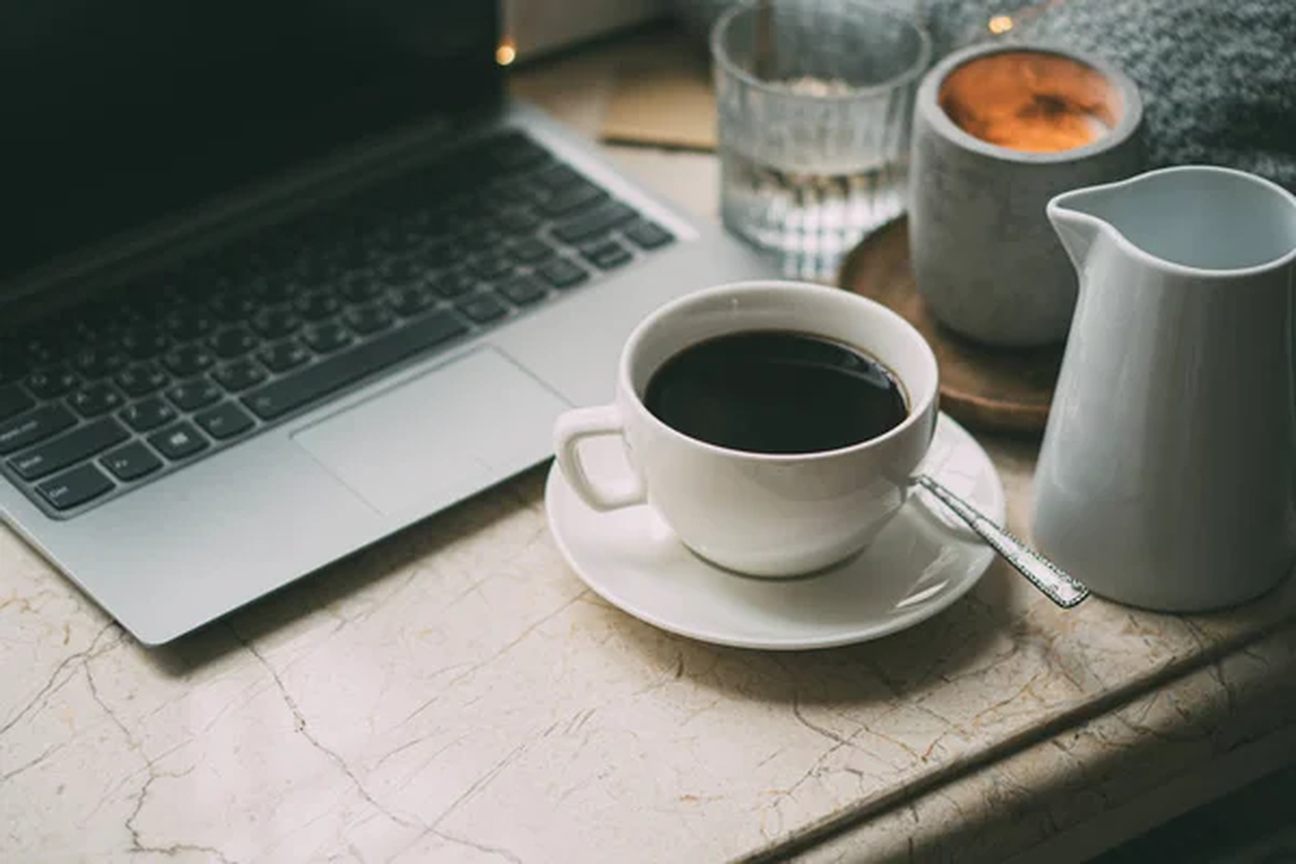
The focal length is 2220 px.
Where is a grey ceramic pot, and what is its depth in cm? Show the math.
Location: (1003, 212)
Edge pixels: (970, 338), (1048, 46)
Size in the image = sqrt((1048 - 970)**2 + (338 - 46)**2) = 302 px
Real size ~ 10.5 cm
Depth = focal length * real size / size in the image = 2220 * 10.5 / 302 = 77.2 cm
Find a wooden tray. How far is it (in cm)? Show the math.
Location: (957, 357)
Edge pixels: (856, 247), (1042, 428)
Size in the image = sqrt((1042 - 856)**2 + (428 - 247)**2) = 260 px
Real size ~ 9.4 cm
Depth = focal length * real size / size in the image = 2220 * 9.4 / 260 = 80.3 cm
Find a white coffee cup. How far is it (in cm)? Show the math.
Location: (759, 484)
Edge pixels: (560, 463), (936, 415)
Size in the image = sqrt((936 - 560)**2 + (463 - 415)**2) = 379 px
Real size ~ 11.8 cm
Depth = focal length * real size / size in the image = 2220 * 11.8 / 379 = 69.1 cm
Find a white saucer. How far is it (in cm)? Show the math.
Location: (785, 605)
Edge pixels: (577, 571), (992, 554)
Size in the image = sqrt((992 - 577)**2 + (571 - 554)**2) = 415 px
Real size ~ 13.4 cm
Depth = focal length * real size / size in the image = 2220 * 13.4 / 415 = 71.7 cm
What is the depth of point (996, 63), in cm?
79.4
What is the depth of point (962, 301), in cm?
79.6
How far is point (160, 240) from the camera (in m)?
0.864
